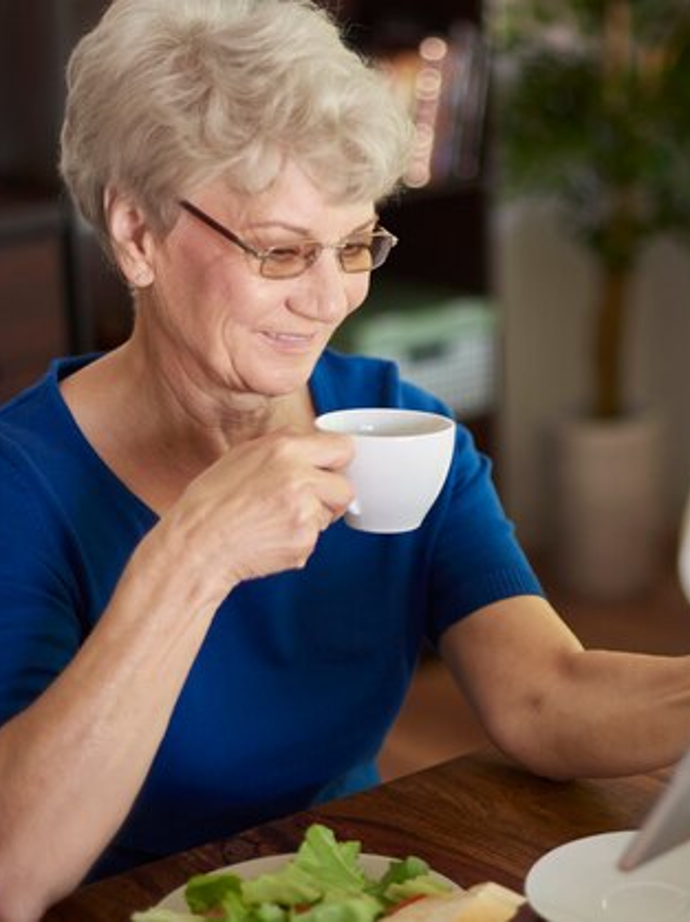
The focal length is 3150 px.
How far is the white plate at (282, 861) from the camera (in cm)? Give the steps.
Endpoints: (152, 909), (454, 882)
Physical span ≈ 20.0 cm
Apparent span = √((454 - 152)² + (909 - 882)²) = 303 px
Distance = focal length · physical span / apparent span = 3150 · 20.0 / 303 = 207.9 cm
